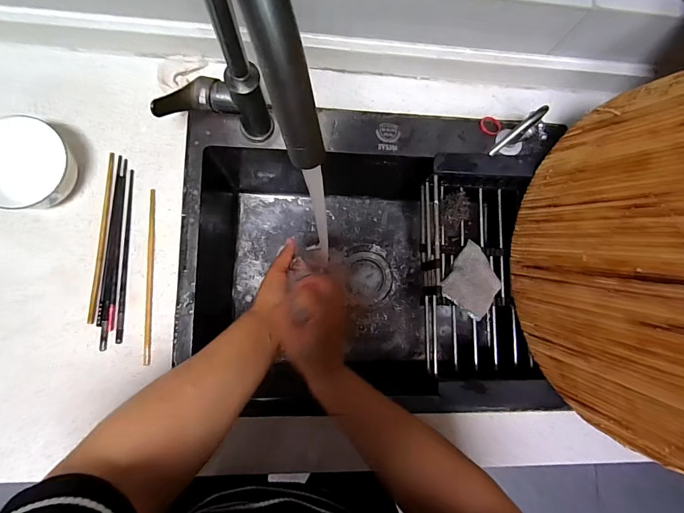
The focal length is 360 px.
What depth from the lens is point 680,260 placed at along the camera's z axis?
1.257 feet

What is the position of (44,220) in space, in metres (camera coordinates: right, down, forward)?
(-0.402, -0.049, 0.490)

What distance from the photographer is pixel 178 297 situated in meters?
0.495

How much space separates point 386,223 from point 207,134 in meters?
0.372

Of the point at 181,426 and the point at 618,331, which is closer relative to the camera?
the point at 181,426

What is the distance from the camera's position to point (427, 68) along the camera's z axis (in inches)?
22.65

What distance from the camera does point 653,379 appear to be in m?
0.407

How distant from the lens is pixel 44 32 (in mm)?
518

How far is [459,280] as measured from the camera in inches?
24.08

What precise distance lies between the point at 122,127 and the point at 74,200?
12.1 cm

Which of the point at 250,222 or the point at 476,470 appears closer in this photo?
the point at 476,470

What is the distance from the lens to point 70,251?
488 millimetres

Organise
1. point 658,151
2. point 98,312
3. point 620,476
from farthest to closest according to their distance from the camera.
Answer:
point 620,476 > point 98,312 > point 658,151

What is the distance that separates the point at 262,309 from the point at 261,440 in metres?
0.205

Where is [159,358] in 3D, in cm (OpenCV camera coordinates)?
(-24.2, 13.5, 48.2)

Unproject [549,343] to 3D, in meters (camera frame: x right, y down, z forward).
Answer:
(0.309, 0.130, 0.541)

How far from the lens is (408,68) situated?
0.569 m

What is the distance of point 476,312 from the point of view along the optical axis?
609mm

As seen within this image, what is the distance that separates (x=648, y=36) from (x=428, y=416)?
0.614 m

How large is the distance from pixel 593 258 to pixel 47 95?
2.582 ft

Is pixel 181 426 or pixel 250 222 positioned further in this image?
pixel 250 222

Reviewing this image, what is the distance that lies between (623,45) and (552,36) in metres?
0.100

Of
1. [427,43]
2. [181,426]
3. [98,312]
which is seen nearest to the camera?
[181,426]
